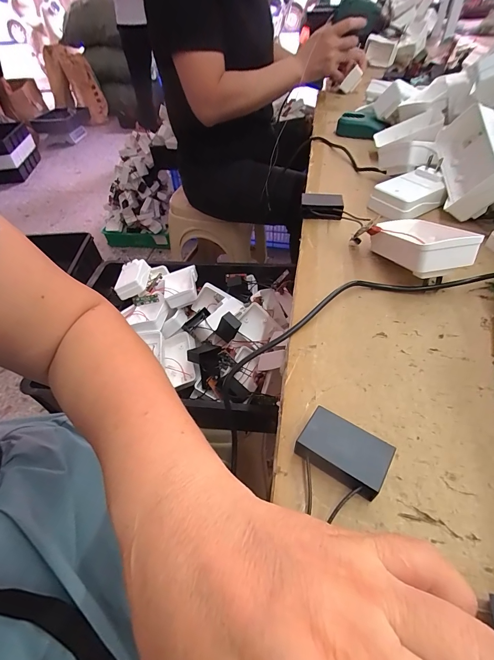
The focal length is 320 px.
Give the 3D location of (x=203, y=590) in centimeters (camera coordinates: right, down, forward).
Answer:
(-1.4, 8.1, 9.9)

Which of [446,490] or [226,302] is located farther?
[226,302]

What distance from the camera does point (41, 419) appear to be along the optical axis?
1.193ft

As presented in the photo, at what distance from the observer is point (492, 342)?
248 mm

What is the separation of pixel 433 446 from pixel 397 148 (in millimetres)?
369

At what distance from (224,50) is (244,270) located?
1.425 ft

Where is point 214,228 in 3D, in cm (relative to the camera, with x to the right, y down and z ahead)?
(-10.9, -33.7, 105.8)

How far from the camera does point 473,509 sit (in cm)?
17.3

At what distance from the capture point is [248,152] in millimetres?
837

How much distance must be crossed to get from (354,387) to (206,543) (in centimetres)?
15.0

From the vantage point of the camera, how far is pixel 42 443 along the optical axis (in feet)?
1.044

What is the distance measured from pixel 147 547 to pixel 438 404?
0.195 meters

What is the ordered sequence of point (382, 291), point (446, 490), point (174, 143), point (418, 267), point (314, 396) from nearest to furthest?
1. point (446, 490)
2. point (314, 396)
3. point (418, 267)
4. point (382, 291)
5. point (174, 143)

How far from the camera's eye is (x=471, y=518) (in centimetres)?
17.0

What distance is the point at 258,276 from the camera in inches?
26.95

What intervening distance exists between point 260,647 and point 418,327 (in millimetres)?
239

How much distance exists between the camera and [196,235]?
109.7cm

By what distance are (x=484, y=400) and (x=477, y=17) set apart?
85.59 inches

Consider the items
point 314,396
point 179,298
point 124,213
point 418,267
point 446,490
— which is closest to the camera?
point 446,490

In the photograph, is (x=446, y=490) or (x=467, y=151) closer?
(x=446, y=490)

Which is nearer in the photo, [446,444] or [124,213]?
[446,444]

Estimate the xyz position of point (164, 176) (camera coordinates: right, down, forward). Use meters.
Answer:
(-0.428, -0.799, 1.661)

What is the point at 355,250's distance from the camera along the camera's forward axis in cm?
34.0
